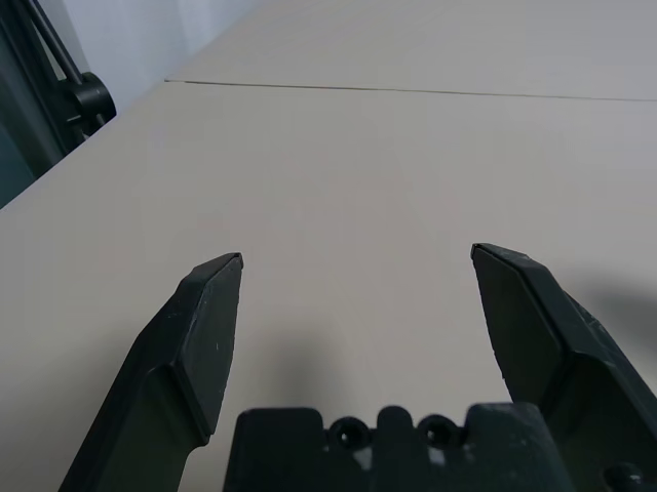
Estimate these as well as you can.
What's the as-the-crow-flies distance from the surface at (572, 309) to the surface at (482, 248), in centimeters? I'd say 3.6 cm.
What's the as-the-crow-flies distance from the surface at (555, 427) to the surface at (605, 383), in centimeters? I'd say 1.6 cm.
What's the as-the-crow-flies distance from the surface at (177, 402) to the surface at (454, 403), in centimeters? I'd say 12.6 cm.
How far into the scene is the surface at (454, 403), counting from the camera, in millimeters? Roughly 170 mm from the viewpoint.
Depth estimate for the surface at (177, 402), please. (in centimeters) Roughly 8.2 cm from the viewpoint.
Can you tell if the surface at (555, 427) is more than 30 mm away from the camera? Yes
